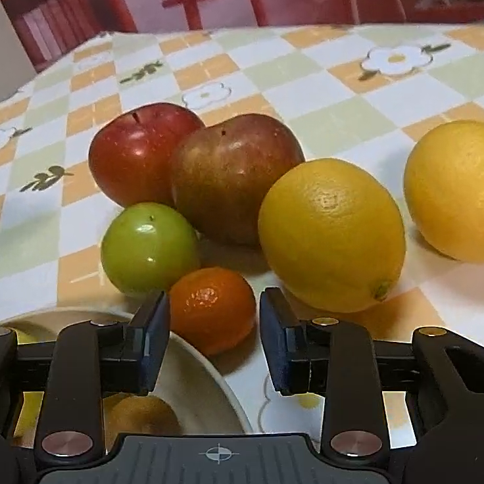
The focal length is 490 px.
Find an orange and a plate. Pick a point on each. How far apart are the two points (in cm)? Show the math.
Orange: pixel (211, 302), depth ≈ 18.8 cm
Plate: pixel (189, 385), depth ≈ 16.8 cm
Gap across the image ≈ 2.8 cm
Depth gap = 18.8 - 16.8 = 2.0 cm
Total distance = √(gap across the image² + depth gap²) = √(2.8² + 2.0²) = 3.4 cm
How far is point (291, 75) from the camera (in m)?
0.385
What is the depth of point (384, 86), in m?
0.331
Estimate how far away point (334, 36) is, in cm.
42.9
